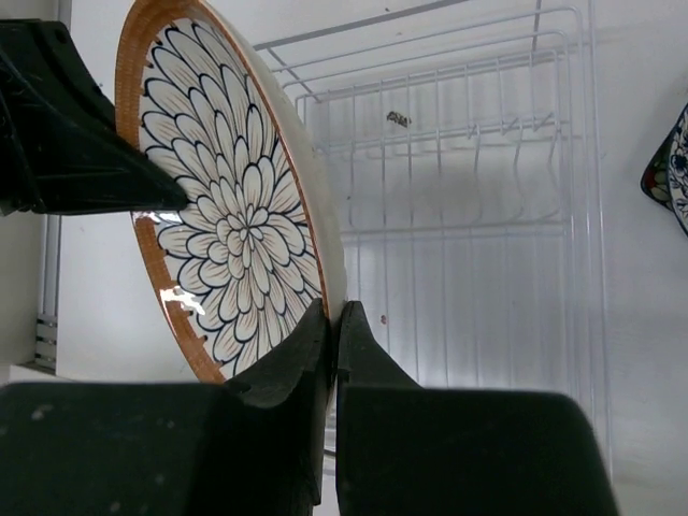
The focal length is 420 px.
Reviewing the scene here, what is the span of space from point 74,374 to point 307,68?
1.911 ft

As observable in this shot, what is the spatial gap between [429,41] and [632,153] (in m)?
0.23

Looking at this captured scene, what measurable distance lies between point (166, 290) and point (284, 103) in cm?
17.4

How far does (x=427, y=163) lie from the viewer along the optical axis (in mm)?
453

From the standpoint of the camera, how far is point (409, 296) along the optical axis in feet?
1.51

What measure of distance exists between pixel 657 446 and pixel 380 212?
1.124 feet

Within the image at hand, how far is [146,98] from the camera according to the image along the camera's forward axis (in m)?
0.22

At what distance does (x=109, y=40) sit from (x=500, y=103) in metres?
0.58

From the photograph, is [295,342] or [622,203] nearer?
[295,342]

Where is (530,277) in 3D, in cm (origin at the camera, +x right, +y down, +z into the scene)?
(17.5, 2.3, 41.5)

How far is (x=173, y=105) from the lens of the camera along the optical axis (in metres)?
0.22

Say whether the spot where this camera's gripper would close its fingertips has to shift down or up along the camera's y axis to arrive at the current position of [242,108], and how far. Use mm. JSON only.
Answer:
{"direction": "up", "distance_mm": 84}

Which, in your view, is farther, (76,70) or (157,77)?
(76,70)

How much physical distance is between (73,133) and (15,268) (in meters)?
0.62

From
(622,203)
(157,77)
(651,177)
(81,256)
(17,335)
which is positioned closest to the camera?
(157,77)

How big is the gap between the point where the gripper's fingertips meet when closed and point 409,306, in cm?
32.0

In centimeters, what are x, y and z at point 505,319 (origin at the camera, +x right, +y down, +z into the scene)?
(15.3, 6.5, 42.4)

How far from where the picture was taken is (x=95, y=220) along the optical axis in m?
0.64

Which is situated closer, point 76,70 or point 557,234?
point 76,70

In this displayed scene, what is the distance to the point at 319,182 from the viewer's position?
0.441 feet

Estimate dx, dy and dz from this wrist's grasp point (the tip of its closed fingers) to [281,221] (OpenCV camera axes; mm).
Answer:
(-27, -34, 43)

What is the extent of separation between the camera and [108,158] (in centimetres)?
23.7

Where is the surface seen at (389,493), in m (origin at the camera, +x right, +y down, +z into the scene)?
(0.002, 0.016, 0.029)

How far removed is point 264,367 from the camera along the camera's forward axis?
0.09m

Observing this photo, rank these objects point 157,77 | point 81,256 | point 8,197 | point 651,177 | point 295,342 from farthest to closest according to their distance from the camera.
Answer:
point 81,256
point 651,177
point 8,197
point 157,77
point 295,342

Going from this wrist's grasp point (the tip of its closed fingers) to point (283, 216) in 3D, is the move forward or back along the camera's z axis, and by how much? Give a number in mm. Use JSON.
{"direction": "forward", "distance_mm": 41}

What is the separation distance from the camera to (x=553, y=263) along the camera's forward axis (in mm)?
407
